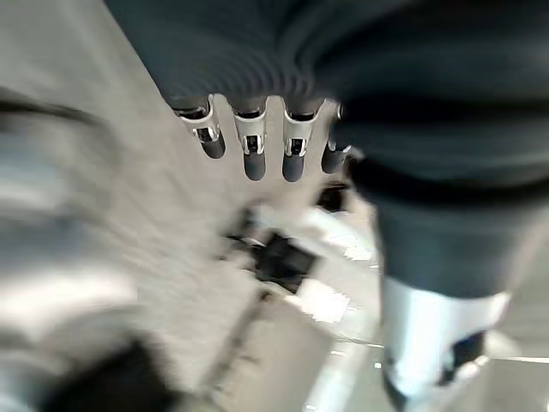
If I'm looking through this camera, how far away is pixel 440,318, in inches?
5.3 inches
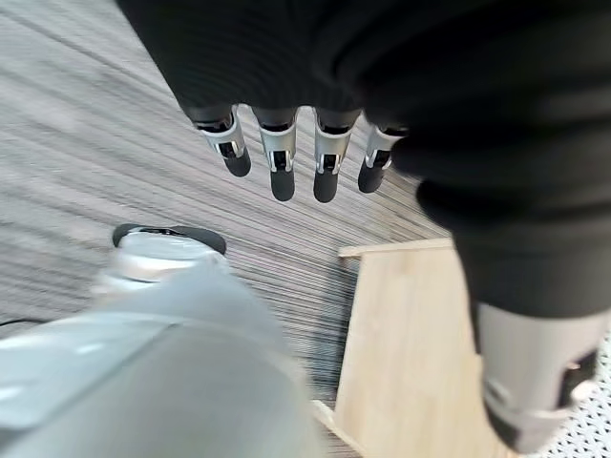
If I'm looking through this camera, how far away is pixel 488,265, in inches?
2.4 inches
